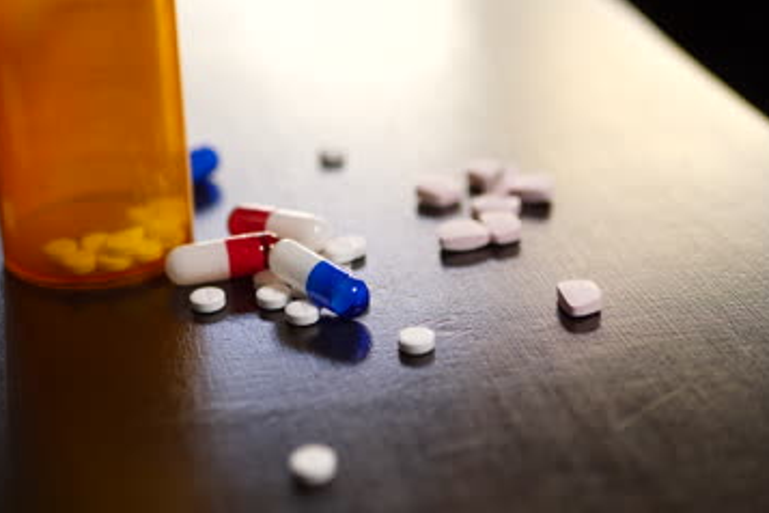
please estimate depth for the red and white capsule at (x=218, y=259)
~12.1 inches
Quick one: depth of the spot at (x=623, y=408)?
~10.7 inches
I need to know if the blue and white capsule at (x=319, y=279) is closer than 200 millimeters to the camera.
Nope
